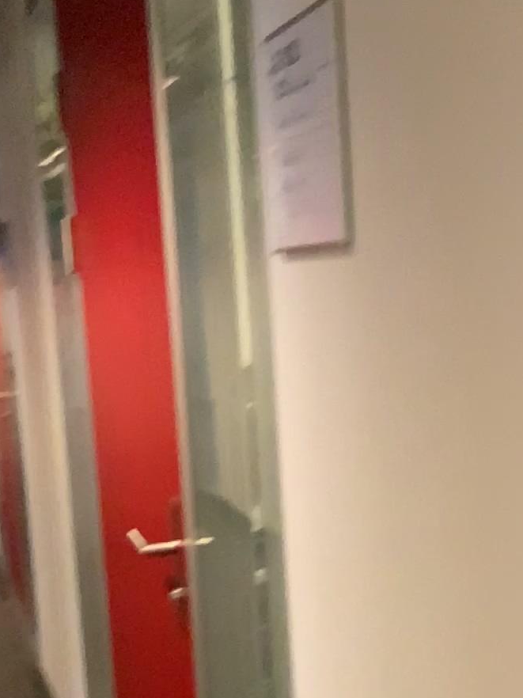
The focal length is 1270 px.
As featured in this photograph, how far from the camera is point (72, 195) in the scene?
275cm

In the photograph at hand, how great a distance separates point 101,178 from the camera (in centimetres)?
242

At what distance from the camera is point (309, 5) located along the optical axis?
1.19m

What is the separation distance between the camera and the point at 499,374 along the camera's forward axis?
862mm

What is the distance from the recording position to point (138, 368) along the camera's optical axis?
221cm

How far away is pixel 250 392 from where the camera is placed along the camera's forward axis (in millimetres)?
1831

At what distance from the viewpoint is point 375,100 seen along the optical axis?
1.05 m

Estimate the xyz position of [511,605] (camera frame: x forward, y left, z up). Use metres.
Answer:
(0.87, -0.17, -0.18)

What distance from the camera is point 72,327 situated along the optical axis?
3120 millimetres

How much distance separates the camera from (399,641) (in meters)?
1.09

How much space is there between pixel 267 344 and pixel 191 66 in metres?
0.41

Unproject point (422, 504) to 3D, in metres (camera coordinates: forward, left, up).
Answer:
(1.01, -0.13, -0.13)

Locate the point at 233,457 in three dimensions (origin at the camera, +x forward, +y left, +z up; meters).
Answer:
(1.85, 0.04, -0.16)
